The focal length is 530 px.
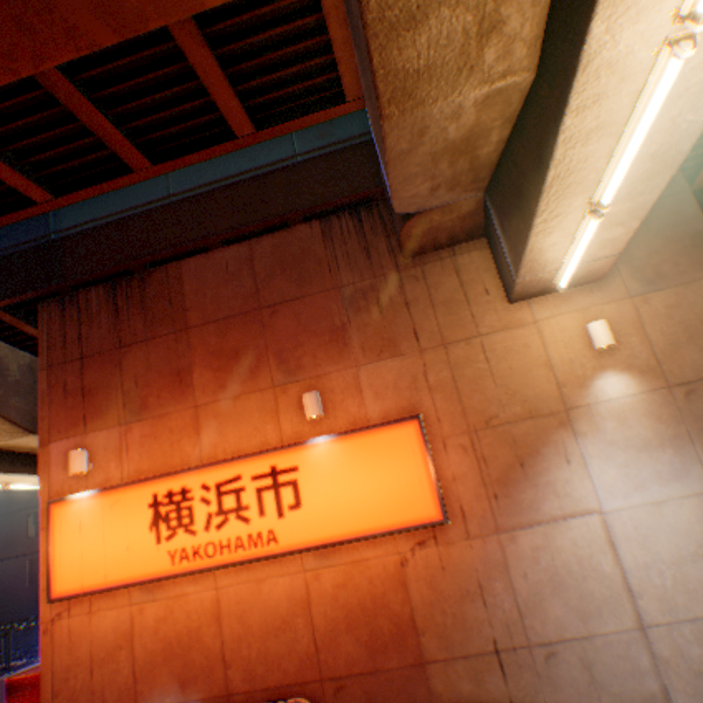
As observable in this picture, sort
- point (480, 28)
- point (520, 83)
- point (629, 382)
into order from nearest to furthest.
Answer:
point (480, 28) < point (520, 83) < point (629, 382)

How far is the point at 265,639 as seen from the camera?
8.25 m

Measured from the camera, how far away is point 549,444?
8295 mm

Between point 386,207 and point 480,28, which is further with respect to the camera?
point 386,207

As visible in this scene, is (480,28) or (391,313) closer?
(480,28)

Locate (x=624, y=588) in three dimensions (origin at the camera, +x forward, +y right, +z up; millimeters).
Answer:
(7657, 3731, -3240)

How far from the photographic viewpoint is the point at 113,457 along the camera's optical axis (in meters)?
9.47

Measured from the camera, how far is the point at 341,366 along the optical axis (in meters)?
9.18

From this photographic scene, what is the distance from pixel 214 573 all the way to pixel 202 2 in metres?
7.91

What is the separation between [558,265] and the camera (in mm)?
7782

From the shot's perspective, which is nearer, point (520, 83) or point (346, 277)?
point (520, 83)

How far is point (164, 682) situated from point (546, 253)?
8.61 meters

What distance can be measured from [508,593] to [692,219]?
6.55 meters

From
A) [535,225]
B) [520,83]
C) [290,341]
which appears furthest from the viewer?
[290,341]

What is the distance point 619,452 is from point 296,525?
498cm

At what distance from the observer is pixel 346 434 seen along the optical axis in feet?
28.4

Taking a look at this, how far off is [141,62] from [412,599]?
8.41 meters

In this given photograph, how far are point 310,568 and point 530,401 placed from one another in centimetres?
433

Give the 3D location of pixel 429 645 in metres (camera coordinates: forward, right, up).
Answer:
(7.86, 1.09, -4.21)

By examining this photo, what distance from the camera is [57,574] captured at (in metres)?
8.87

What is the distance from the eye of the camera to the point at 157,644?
849cm

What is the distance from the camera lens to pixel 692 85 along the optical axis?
4.54m

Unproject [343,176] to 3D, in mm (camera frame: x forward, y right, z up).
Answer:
(10272, -187, 3459)
